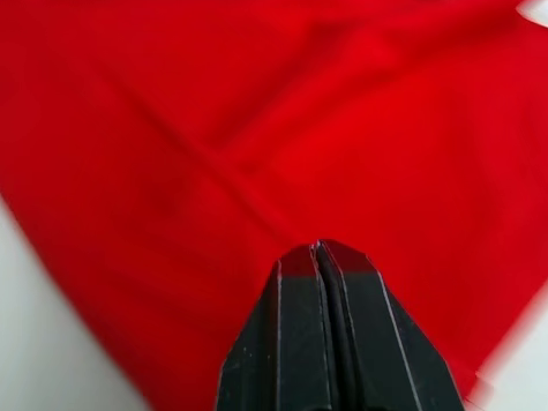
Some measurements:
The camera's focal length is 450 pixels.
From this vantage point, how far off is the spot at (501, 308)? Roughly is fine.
Along the camera's viewing axis, the spot at (501, 308) is 6 in out.

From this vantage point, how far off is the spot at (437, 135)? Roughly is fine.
Along the camera's viewing axis, the spot at (437, 135) is 7 in out.

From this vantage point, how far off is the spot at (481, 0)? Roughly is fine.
Along the camera's viewing axis, the spot at (481, 0) is 8 in out.

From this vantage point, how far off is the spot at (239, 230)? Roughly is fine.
Along the camera's viewing axis, the spot at (239, 230) is 6 in out.

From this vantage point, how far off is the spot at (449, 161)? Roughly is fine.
Along the camera's viewing axis, the spot at (449, 161) is 7 in out.

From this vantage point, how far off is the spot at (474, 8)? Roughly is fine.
Along the camera's viewing axis, the spot at (474, 8) is 8 in out.

